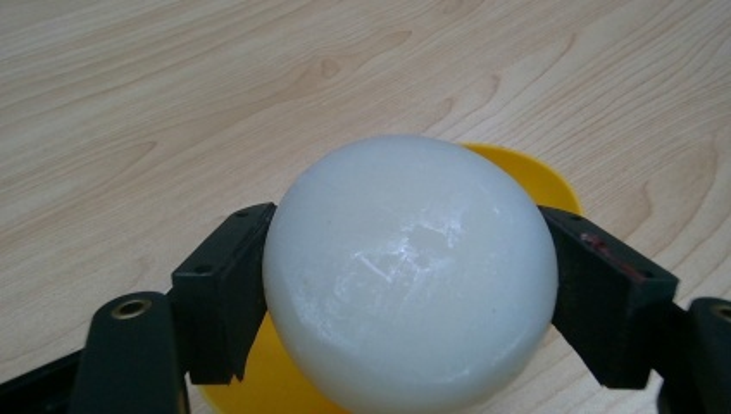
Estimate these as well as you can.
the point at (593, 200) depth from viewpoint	7.2 inches
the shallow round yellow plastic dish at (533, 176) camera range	5.1 inches
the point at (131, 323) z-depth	2.4 inches
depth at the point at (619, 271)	2.7 inches
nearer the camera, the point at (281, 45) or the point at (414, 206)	the point at (414, 206)
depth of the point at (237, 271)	2.8 inches
